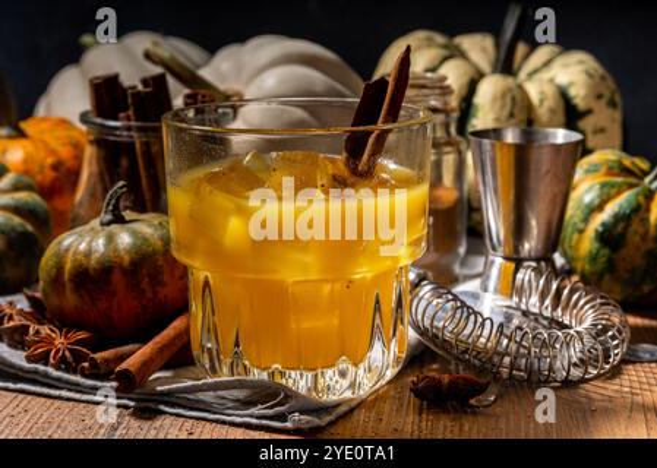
How far back from the lens is the green and orange gourd near x=114, y=274, in millimeters?
583 millimetres
Straight-line distance, the glass jar near x=444, y=180 to the metal jigger near x=521, y=198, in millimeters?
77 millimetres
i need the depth for the spot at pixel x=252, y=261
(in millimeters)
525 millimetres
